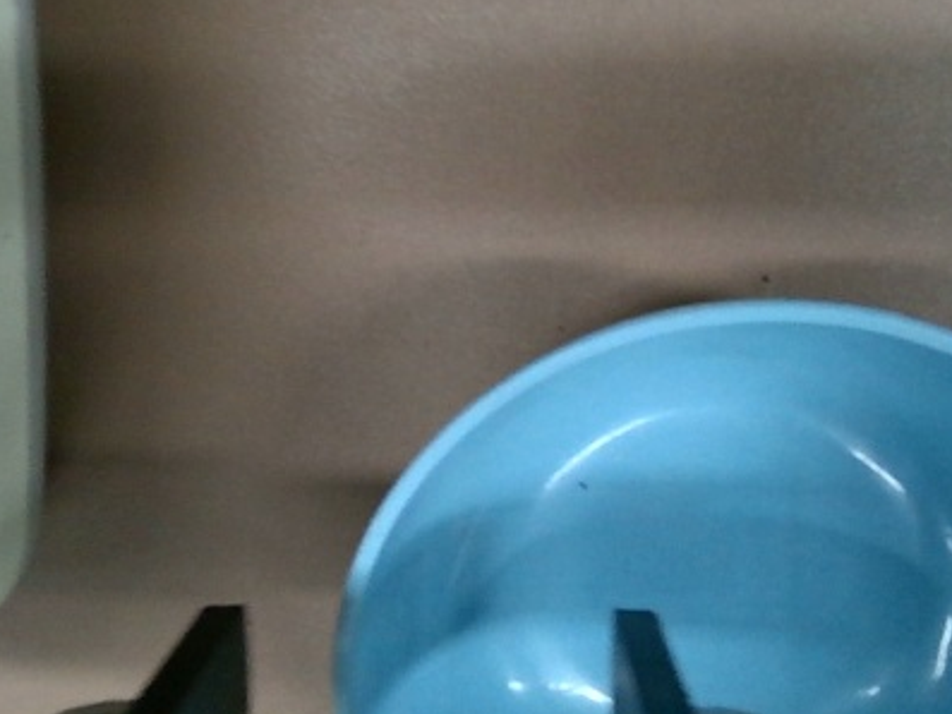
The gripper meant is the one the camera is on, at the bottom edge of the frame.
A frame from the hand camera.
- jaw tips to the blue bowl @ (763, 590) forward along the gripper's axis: 0.025 metres.
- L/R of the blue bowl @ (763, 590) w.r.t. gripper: Right.
